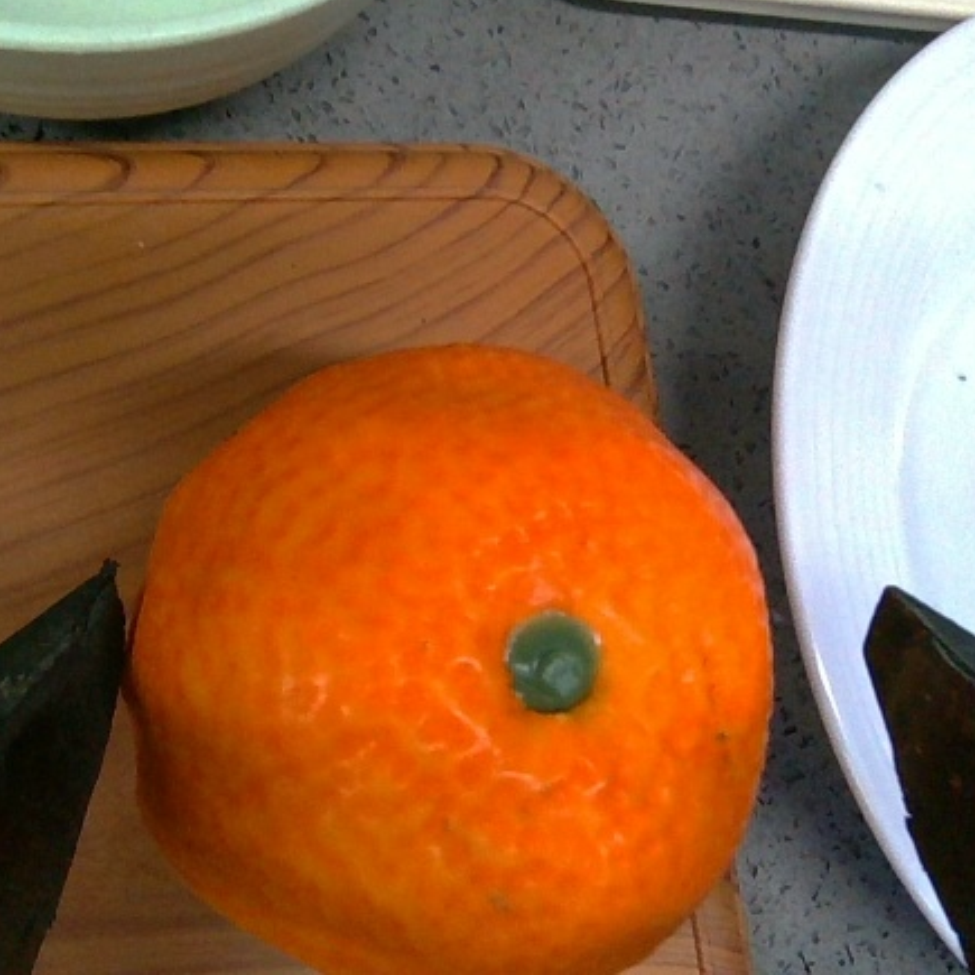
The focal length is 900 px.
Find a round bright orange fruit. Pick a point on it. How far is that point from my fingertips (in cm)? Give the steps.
Where the fingertips would meet: at (498, 612), depth ≈ 10.2 cm
Round bright orange fruit: at (456, 662), depth ≈ 7.5 cm
Ahead = object depth − fingertip depth = 7.5 − 10.2 = -2.7 cm
Right of the fingertips ≈ -0.6 cm
Down from the fingertips ≈ -0.1 cm
Straight-line distance = √(ahead² + right² + down²) = √((-2.7)² + (-0.6)² + (-0.1)²) = 2.8 cm
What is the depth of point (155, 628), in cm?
8.7
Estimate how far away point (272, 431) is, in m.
0.090
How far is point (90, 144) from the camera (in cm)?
15.0
